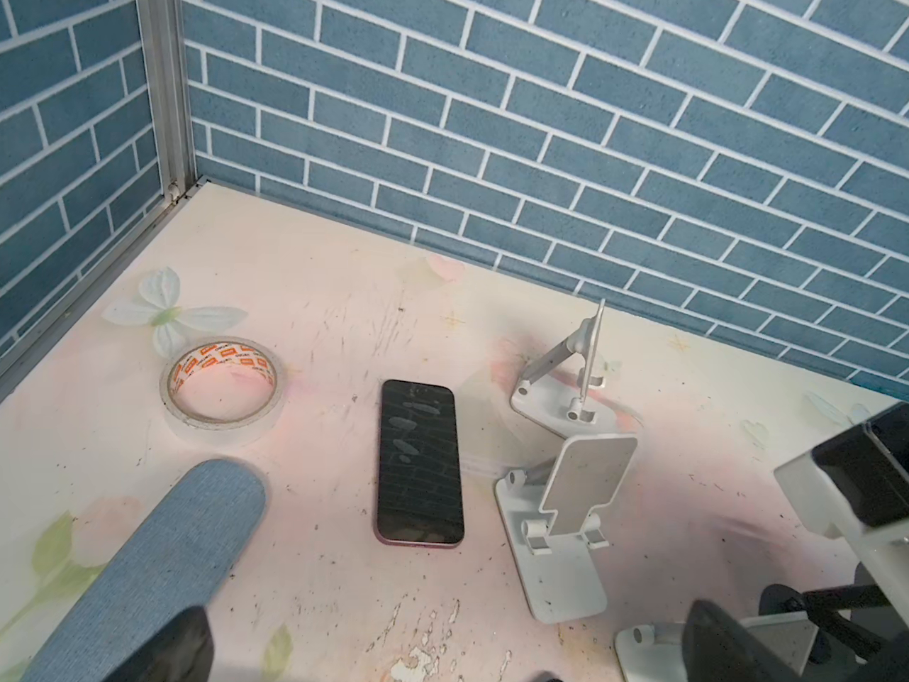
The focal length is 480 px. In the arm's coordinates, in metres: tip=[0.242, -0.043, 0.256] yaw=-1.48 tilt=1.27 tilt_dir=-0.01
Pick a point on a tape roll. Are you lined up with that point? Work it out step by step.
Tape roll: at (222, 390)
Where the gripper would land if it went straight down: below the picture
Gap right in the picture ≈ -0.115 m
Gap up in the picture ≈ 0.242 m
Picture right, in the arm's axes = (cos(yaw), sin(yaw)) = (cos(-1.48), sin(-1.48)) = (0.091, -0.996)
Picture up, in the arm's axes = (-sin(yaw), cos(yaw)) = (0.996, 0.091)
Move = gap right * picture right + gap up * picture up = -0.115 * (0.091, -0.996) + 0.242 * (0.996, 0.091) = (0.231, 0.137) m
New position = tip + move = (0.242, -0.043) + (0.231, 0.137) = (0.473, 0.094) m
Distance to move = sqrt(0.231^2 + 0.137^2) = 0.269 m
Lined up (within 0.02 m)? 0.269 >= 0.02, so no
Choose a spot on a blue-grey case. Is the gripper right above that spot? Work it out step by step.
Blue-grey case: at (150, 583)
Where the gripper would land if it went straight down: below the picture
Gap right in the picture ≈ -0.107 m
Gap up in the picture ≈ 0.081 m
Picture right, in the arm's axes = (cos(yaw), sin(yaw)) = (cos(-1.48), sin(-1.48)) = (0.091, -0.996)
Picture up, in the arm's axes = (-sin(yaw), cos(yaw)) = (0.996, 0.091)
Move = gap right * picture right + gap up * picture up = -0.107 * (0.091, -0.996) + 0.081 * (0.996, 0.091) = (0.071, 0.114) m
New position = tip + move = (0.242, -0.043) + (0.071, 0.114) = (0.313, 0.071) m
Distance to move = sqrt(0.071^2 + 0.114^2) = 0.134 m
Lined up (within 0.02 m)? 0.134 >= 0.02, so no
